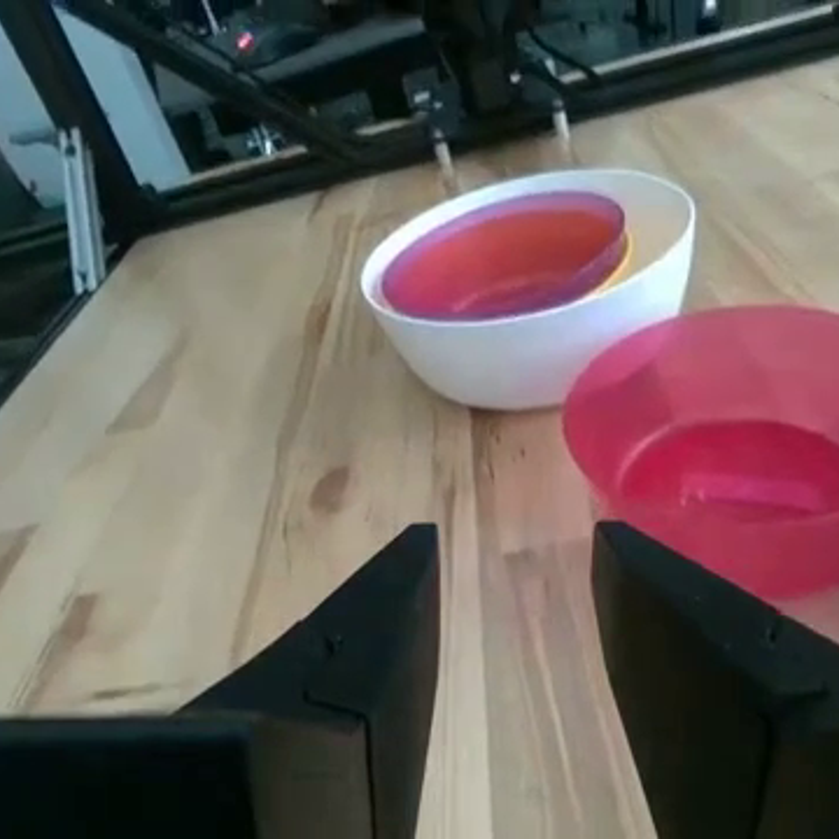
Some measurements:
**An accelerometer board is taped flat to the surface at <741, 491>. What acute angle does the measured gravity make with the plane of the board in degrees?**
88°

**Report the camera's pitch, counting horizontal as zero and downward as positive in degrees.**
34°

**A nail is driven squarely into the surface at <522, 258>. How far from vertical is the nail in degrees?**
61°

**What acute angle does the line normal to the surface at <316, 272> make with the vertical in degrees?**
0°

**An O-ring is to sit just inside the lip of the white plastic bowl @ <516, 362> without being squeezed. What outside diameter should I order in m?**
0.145 m

